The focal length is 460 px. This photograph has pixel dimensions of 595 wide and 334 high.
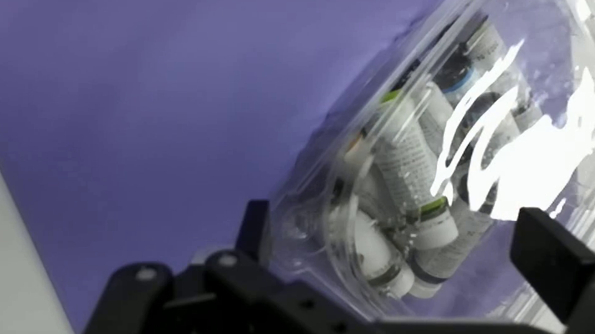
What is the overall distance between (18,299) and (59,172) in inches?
2.17

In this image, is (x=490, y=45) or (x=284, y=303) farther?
(x=490, y=45)

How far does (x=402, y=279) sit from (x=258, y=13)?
6.06 inches

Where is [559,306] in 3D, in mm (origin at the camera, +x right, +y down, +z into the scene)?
(76, 40, 130)

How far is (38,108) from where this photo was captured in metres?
0.178

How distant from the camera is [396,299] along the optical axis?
251mm

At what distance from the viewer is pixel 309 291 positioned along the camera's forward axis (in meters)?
0.096

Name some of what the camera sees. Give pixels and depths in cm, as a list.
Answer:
- lid [539,30]: 27.8 cm
- purple sheet [145,117]: 19.5 cm

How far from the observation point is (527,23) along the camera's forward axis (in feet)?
0.888

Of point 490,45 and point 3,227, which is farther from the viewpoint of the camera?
point 490,45

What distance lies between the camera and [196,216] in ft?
0.697

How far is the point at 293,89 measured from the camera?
221mm

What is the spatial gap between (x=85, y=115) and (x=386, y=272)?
6.30 inches

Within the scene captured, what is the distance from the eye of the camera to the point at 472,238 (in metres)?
0.226

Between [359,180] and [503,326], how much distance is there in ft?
0.420

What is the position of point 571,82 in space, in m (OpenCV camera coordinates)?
(0.177, -0.054, 0.290)

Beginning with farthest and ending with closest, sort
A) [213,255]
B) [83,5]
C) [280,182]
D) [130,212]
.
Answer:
[280,182] > [130,212] > [83,5] > [213,255]

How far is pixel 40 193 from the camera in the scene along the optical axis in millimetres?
184
